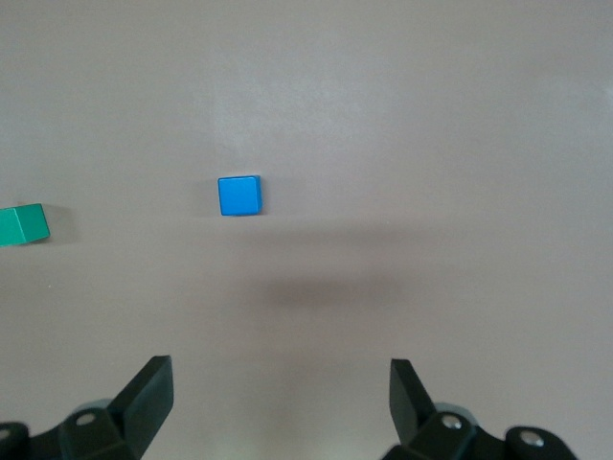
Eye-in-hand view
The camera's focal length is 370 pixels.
Q: Shove the blue cube seen at (238, 196) away from the green cube seen at (24, 225): does it go left or right in this picture?
A: Right
Q: With x increasing rightward, is the step dx from the image centre to the green cube seen at (24, 225) positive?
A: No
